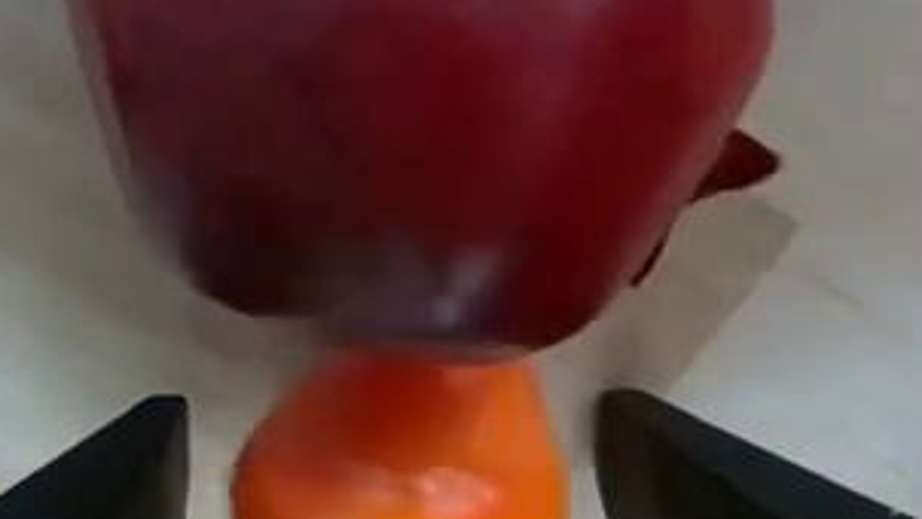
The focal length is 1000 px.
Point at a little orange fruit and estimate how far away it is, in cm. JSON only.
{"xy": [401, 508], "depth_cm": 9.4}
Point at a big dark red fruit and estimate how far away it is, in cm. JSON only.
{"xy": [413, 25], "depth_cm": 5.2}
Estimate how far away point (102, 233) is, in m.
0.101
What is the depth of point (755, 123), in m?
0.092
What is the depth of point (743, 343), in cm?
10.1
